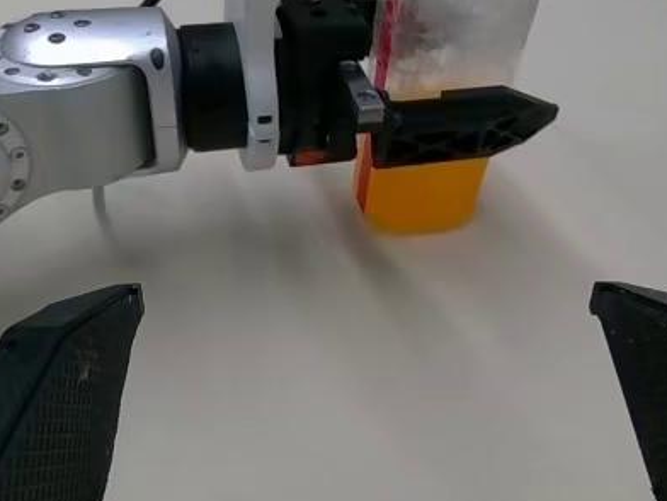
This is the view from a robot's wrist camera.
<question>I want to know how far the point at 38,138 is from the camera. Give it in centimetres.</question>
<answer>22</answer>
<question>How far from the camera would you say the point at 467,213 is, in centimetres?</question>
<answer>34</answer>
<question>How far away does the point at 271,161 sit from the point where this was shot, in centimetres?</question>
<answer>27</answer>
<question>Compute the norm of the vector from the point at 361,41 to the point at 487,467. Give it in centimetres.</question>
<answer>16</answer>
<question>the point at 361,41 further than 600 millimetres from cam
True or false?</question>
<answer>false</answer>
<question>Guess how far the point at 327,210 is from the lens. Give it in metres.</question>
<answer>0.33</answer>
